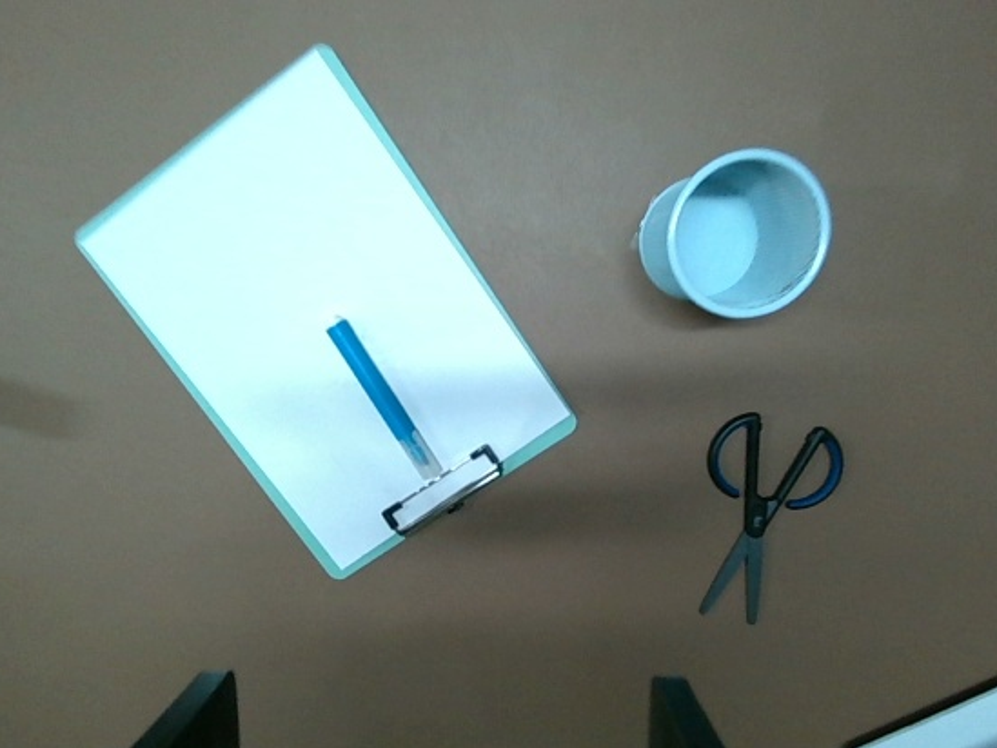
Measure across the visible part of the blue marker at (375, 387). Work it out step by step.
Physical size ≈ 13.0 cm
Endpoints: (335, 324), (435, 478)
Size in the image = √((435 − 335)² + (478 − 324)²) = 184 px
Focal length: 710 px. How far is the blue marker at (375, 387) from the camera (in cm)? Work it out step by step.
Distance from the camera = focal length × physical size ÷ size in the image = 710 × 13.0 ÷ 184 = 50.2 cm
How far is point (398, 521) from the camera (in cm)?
52.0
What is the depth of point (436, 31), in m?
0.452
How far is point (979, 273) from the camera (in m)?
0.479
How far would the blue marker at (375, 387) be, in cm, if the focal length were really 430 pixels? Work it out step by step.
Distance from the camera = focal length × physical size ÷ size in the image = 430 × 13.0 ÷ 184 = 30.4 cm
